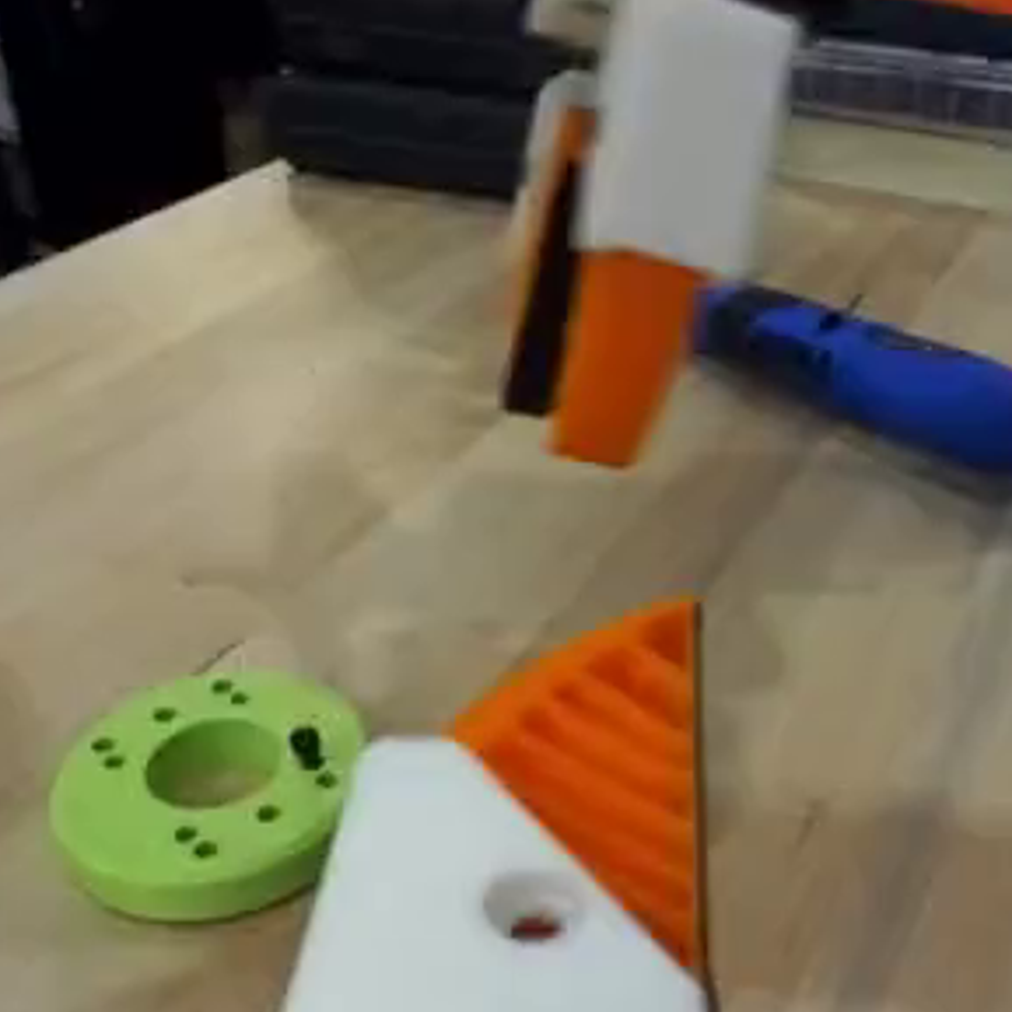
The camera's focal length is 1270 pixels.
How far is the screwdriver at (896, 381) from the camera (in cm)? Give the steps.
Physical span ≈ 4.3 cm
Endpoints: (880, 430), (911, 337)
Span in pixels = √((911 - 880)² + (430 - 337)²) = 98 px
Distance = focal length · physical span / span in pixels = 1270 · 4.3 / 98 = 55.7 cm
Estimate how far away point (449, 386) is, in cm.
61.0
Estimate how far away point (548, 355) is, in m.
0.34
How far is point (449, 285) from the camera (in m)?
0.71
